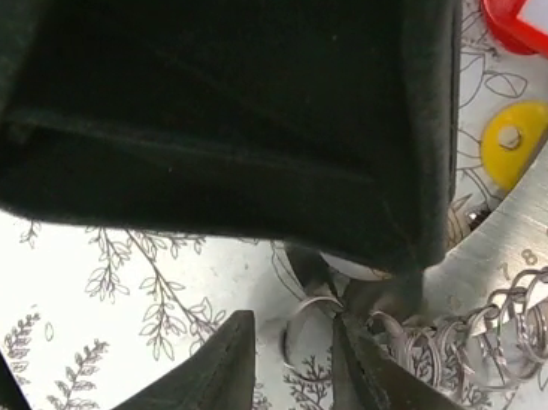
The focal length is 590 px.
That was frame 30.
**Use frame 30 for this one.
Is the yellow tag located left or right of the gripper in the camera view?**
Right.

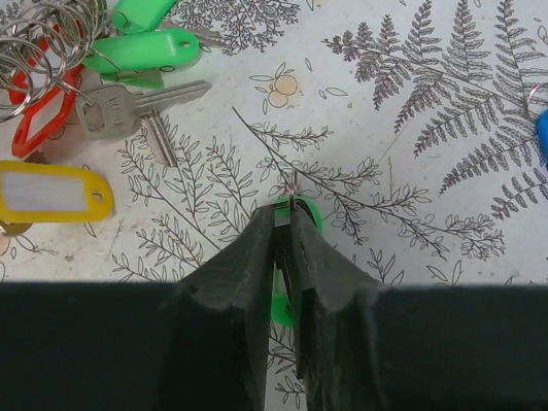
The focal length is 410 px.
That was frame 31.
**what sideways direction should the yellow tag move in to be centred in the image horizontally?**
Right.

